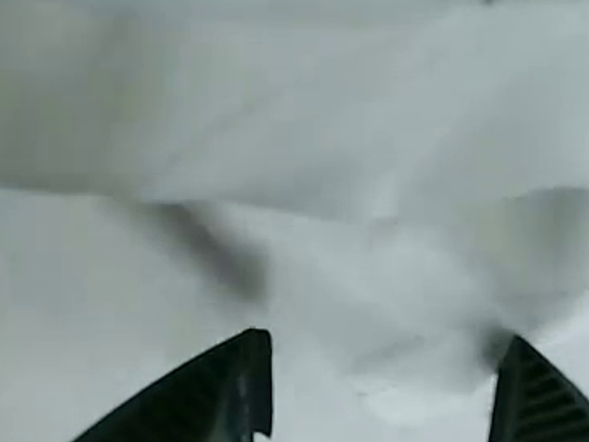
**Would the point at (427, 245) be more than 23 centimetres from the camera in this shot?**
no

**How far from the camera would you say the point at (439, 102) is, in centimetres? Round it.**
11 centimetres

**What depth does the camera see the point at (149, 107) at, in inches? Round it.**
4 inches

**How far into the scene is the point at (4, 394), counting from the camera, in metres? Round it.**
0.15 metres

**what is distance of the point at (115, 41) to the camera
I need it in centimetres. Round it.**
11 centimetres

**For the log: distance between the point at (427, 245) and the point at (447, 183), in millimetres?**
12 millimetres

